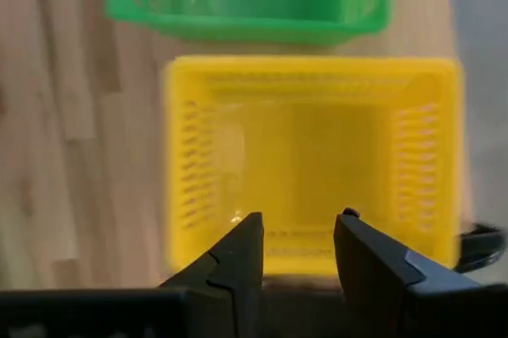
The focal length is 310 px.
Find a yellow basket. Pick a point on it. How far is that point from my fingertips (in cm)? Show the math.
Where the fingertips would meet: pixel (300, 224), depth ≈ 10.9 cm
Yellow basket: pixel (313, 156), depth ≈ 22.7 cm
Ahead = object depth - fingertip depth = 22.7 - 10.9 = 11.8 cm
Right of the fingertips ≈ 2.1 cm
Down from the fingertips ≈ -3.0 cm
Total distance = √(ahead² + right² + down²) = √(11.8² + 2.1² + (-3.0)²) = 12.4 cm
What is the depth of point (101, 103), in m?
0.365
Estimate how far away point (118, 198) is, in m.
0.371
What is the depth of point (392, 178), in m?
0.221
